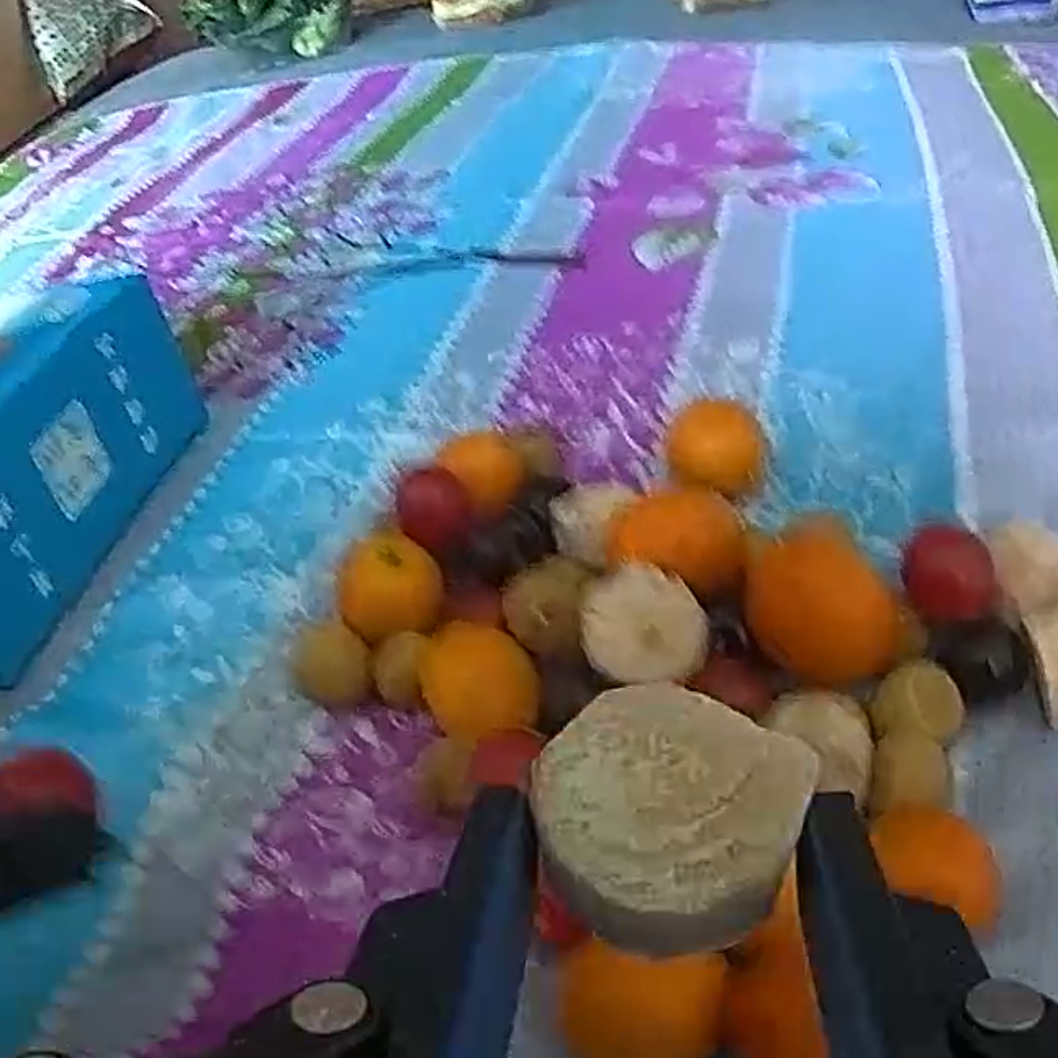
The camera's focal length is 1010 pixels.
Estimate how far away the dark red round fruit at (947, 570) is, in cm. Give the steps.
Physical size ~ 2.8 cm
Endpoints: (940, 524), (956, 621)
Size in pixels = sqrt((956 - 940)**2 + (621 - 524)**2) = 98 px
Distance from the camera = focal length * physical size / size in pixels = 1010 * 2.8 / 98 = 28.9 cm
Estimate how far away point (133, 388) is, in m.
0.384
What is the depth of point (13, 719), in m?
0.302
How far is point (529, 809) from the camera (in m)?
0.113
